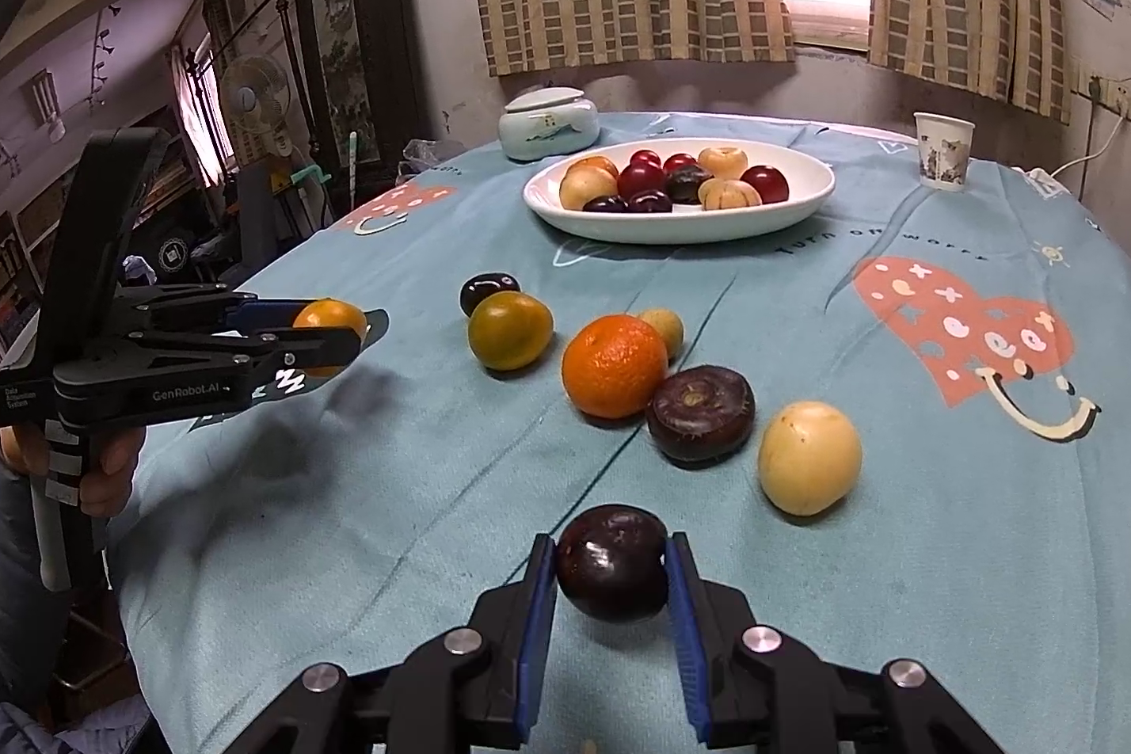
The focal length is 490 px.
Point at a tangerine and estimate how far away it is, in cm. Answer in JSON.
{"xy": [613, 363], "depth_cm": 18.7}
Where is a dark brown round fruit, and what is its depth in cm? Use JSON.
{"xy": [609, 560], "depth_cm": 10.9}
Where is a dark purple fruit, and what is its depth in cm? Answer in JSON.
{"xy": [472, 288], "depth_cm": 26.5}
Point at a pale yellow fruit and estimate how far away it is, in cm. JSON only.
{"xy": [811, 449], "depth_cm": 14.4}
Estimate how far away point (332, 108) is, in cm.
135.9
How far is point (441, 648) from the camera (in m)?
0.071
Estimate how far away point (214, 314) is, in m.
0.174
